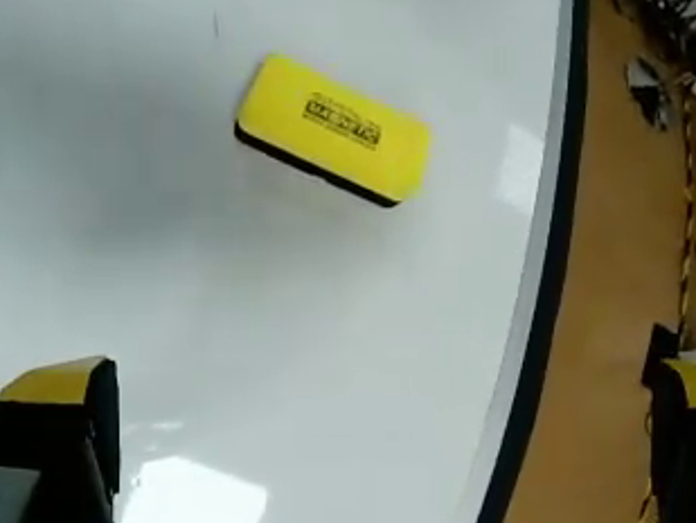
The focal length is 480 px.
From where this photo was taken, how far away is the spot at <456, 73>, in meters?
0.325 m
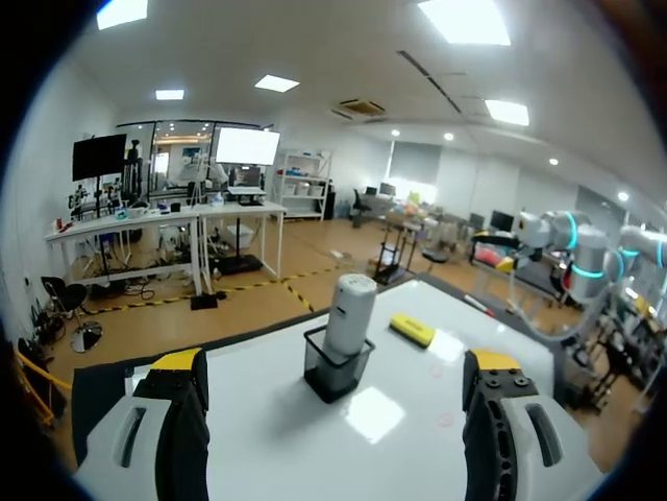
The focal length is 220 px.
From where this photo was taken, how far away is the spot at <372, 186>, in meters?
5.915 m
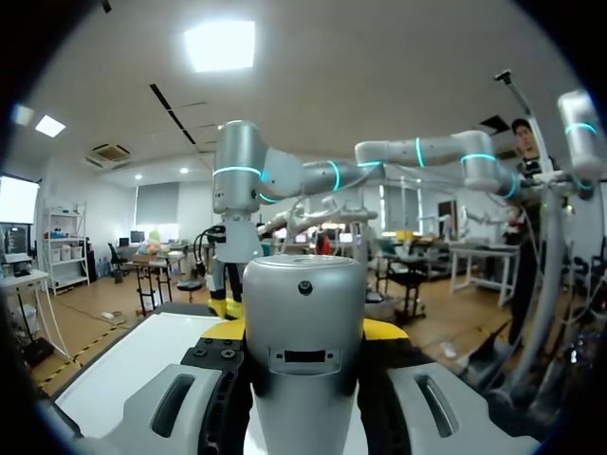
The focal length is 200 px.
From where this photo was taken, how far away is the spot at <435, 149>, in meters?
0.482 m
